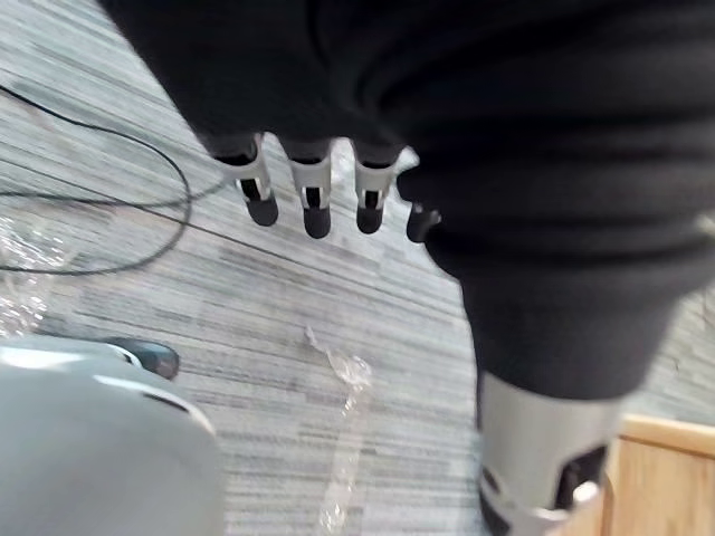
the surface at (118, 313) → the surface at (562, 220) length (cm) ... 56.6
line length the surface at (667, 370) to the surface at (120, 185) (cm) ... 152.5
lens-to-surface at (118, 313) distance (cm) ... 46.9
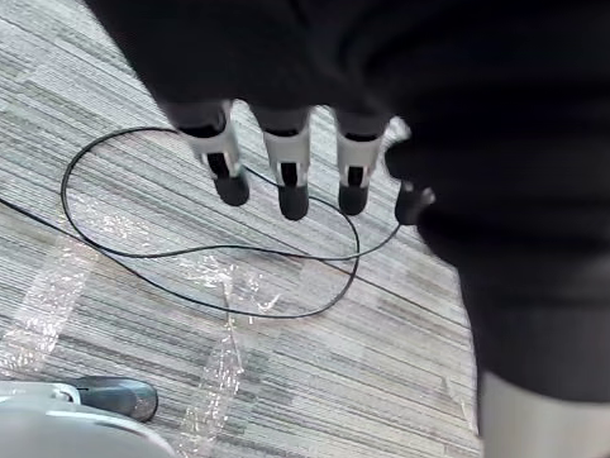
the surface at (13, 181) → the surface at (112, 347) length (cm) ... 25.1
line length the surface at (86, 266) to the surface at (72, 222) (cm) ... 6.3
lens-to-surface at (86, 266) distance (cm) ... 55.4
